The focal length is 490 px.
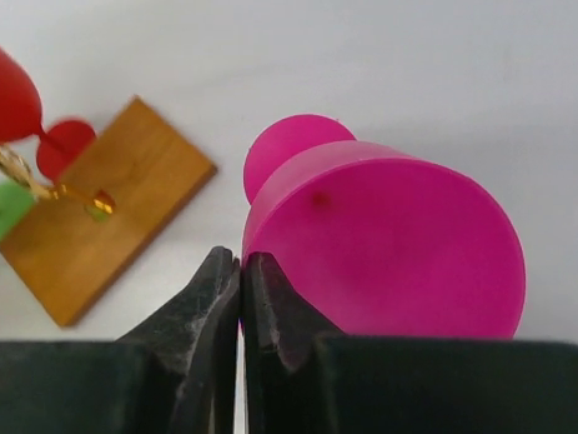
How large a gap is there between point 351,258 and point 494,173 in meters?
0.313

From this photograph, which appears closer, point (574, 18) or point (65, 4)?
point (574, 18)

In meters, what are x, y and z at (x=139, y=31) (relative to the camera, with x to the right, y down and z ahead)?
(-0.170, -0.210, 0.537)

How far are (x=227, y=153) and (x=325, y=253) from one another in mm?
325

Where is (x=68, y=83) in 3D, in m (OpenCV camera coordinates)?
(-0.252, -0.152, 0.534)

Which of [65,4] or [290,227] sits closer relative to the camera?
[290,227]

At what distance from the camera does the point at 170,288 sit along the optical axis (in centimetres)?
45.7

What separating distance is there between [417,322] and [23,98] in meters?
0.372

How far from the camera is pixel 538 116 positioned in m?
0.448

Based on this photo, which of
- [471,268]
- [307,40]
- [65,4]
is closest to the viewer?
[471,268]

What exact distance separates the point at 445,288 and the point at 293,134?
0.485 ft

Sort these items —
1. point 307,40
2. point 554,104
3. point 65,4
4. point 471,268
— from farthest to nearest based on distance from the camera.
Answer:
1. point 65,4
2. point 307,40
3. point 554,104
4. point 471,268

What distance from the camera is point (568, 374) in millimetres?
34

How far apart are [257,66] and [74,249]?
26.0 cm

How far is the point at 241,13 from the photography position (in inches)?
20.56

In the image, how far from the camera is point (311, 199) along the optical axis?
172mm

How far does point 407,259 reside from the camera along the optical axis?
173mm

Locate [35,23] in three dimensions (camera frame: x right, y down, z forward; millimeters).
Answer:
(-309, -236, 564)

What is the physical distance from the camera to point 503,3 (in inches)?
18.92

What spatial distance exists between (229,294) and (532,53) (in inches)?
18.15

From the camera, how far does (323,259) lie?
6.91 inches

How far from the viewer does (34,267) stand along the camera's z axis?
0.464m

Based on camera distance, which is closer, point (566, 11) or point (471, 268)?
point (471, 268)
